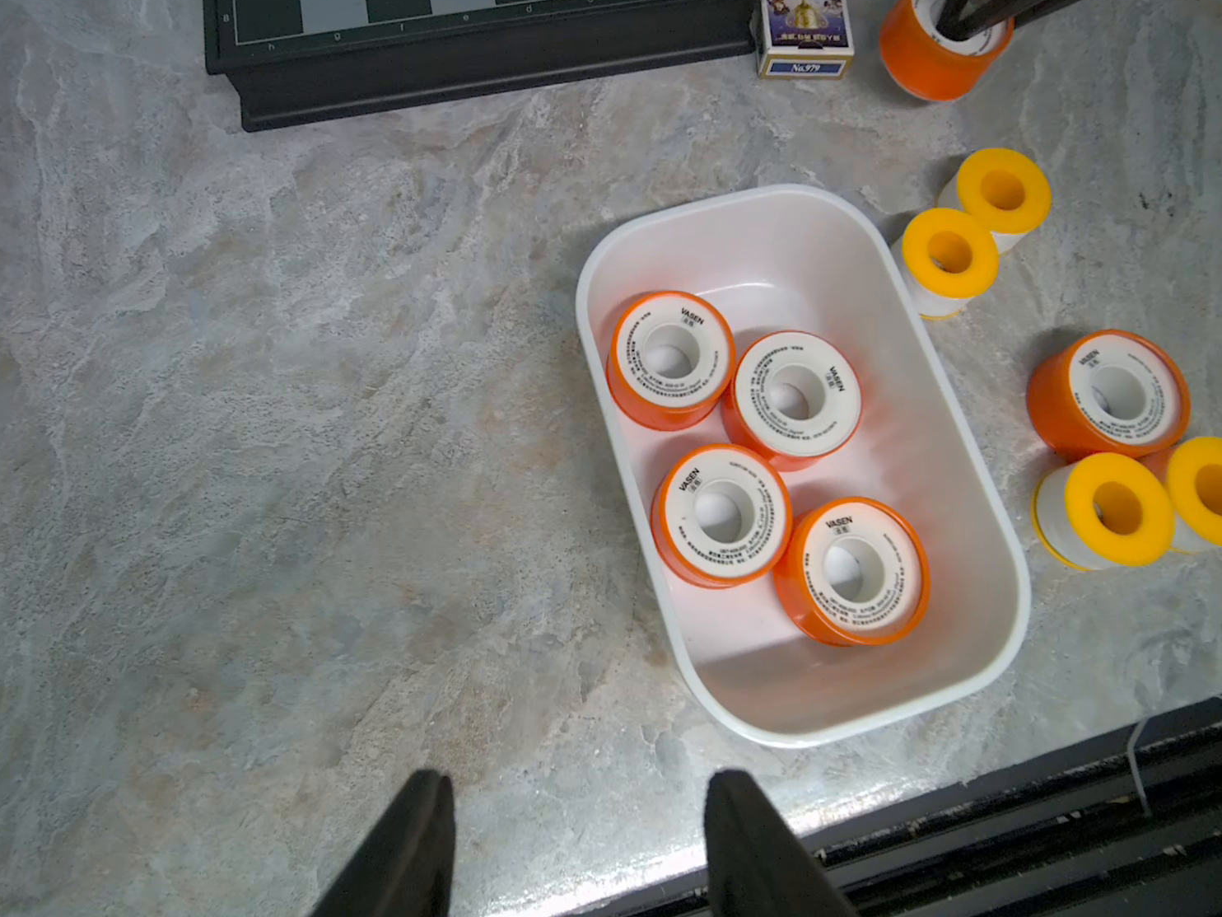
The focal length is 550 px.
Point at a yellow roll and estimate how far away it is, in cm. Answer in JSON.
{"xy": [1103, 507], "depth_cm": 31.1}
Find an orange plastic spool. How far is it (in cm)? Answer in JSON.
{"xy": [1108, 391], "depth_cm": 32.9}
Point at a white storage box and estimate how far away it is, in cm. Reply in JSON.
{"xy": [779, 254], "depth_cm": 32.1}
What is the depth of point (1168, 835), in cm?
28.0
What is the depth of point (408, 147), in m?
0.368
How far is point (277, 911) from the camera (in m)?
0.264
